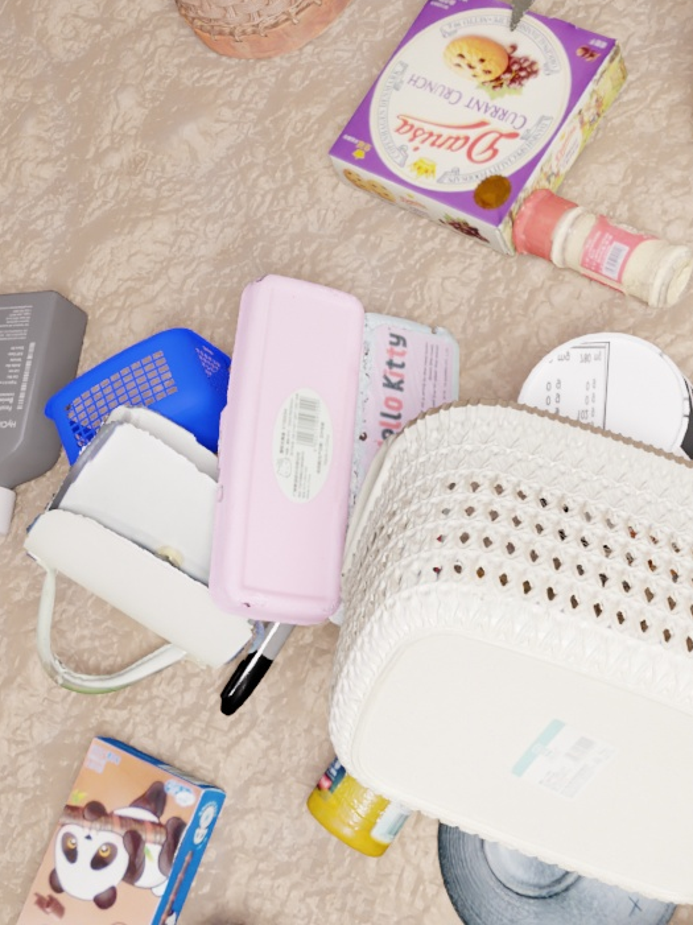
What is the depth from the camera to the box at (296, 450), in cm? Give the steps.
Opposite edges: (303, 280), (272, 622)
Actual size parallel to the image plane ≈ 20.1 cm
Size in the image = √((303 − 272)² + (622 − 280)²) = 343 px
Focal length ≈ 1210 px
Distance from the camera = focal length × actual size / size in the image = 1210 × 20.1 / 343 = 70.9 cm
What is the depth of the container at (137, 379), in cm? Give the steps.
Opposite edges: (48, 401), (226, 401)
Actual size parallel to the image plane ≈ 11.6 cm
Size in the image = 226 − 48 = 178 px
Distance from the camera = focal length × actual size / size in the image = 1210 × 11.6 / 178 = 78.9 cm
